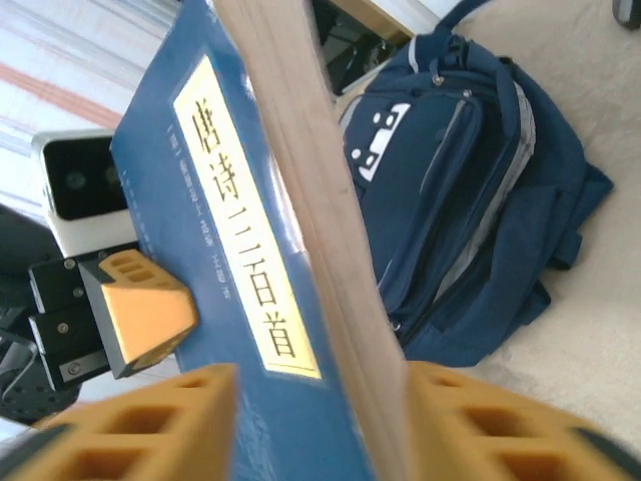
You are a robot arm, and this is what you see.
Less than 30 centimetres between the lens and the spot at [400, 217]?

Nope.

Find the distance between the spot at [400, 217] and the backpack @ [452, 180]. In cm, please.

Best guess: 8 centimetres.

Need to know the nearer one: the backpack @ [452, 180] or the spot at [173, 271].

The spot at [173, 271], it seems.

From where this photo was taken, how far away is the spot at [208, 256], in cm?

Estimated at 13 centimetres.

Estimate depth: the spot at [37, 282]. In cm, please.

18 centimetres or so.

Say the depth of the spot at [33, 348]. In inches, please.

About 7 inches from the camera.

